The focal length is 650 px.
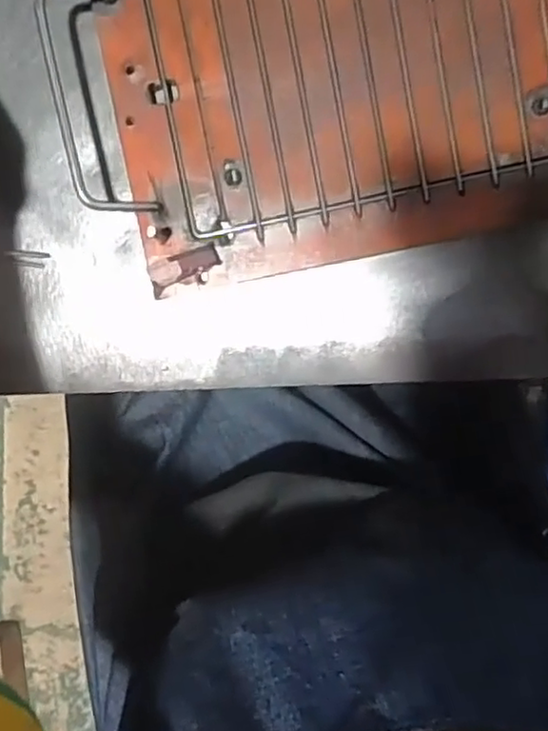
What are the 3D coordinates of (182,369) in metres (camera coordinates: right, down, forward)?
(-0.062, 0.004, 0.429)

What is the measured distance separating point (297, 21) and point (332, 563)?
1.021 ft

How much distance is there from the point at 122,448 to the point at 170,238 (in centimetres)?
20.3

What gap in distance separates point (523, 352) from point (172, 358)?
0.748 feet

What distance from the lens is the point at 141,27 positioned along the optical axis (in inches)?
15.84

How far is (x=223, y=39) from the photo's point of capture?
0.400m

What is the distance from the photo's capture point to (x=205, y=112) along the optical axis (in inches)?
15.88

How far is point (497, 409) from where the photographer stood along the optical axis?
548 mm

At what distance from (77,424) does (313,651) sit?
1.176 feet

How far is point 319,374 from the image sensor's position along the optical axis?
1.403ft

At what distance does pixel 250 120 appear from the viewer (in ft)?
1.318

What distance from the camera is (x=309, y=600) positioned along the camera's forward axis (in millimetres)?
297

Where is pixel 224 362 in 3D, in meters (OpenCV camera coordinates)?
(-0.034, -0.001, 0.426)

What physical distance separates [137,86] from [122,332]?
152mm

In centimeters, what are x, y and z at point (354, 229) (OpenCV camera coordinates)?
(4.7, -8.1, 40.4)

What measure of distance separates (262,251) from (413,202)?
0.095m

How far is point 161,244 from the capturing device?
40.8 centimetres

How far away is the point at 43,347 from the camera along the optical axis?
0.432 metres
